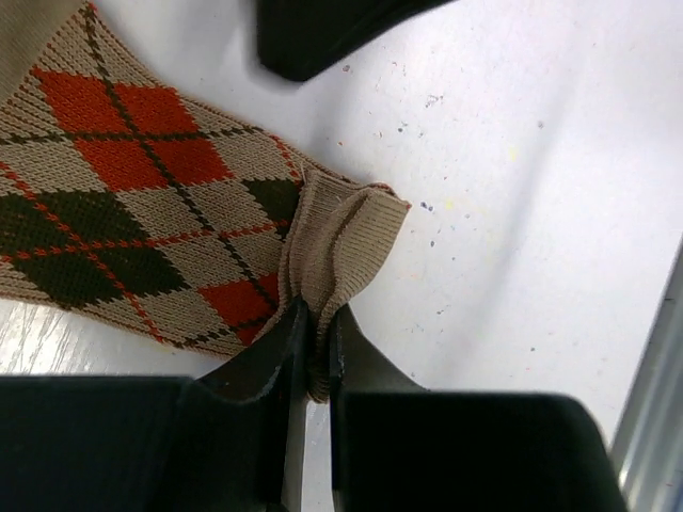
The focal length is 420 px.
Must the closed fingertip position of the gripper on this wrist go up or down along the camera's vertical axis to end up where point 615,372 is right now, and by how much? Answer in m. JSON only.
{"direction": "down", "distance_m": 0.048}

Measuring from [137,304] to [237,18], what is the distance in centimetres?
9.9

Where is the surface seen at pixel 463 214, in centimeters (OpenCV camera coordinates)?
(5.5, -1.9, 18.5)

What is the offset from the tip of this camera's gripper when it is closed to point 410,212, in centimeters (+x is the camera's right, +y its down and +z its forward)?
(3.5, -3.7, 2.4)

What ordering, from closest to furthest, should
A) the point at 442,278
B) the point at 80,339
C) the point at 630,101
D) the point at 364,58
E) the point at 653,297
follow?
the point at 80,339, the point at 364,58, the point at 442,278, the point at 630,101, the point at 653,297

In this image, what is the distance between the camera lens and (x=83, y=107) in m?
0.116

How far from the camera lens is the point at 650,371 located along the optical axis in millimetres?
249

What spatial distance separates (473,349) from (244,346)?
0.109 metres

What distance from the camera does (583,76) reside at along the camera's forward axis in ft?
0.672

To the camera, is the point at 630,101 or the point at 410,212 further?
the point at 630,101

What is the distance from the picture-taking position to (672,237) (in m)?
0.247

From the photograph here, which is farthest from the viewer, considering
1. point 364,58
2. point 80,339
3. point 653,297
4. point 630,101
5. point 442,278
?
point 653,297

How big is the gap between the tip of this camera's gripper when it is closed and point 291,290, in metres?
0.014

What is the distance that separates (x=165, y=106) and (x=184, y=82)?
0.046 ft

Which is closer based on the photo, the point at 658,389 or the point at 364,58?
the point at 364,58

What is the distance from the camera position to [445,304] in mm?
186

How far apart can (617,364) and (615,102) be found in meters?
0.145

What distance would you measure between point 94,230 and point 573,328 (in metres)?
0.225

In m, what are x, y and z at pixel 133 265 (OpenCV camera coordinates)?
(-0.062, 0.002, 0.125)

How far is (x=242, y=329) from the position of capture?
142 mm

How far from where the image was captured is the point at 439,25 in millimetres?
170

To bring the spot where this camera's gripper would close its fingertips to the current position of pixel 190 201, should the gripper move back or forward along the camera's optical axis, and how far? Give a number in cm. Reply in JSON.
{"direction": "back", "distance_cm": 1.8}

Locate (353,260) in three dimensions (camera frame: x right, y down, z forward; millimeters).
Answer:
(5, 1, 139)

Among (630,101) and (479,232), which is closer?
(479,232)

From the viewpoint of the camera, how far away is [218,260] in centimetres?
13.7

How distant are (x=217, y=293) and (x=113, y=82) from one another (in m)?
0.070

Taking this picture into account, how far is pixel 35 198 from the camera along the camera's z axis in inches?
4.40
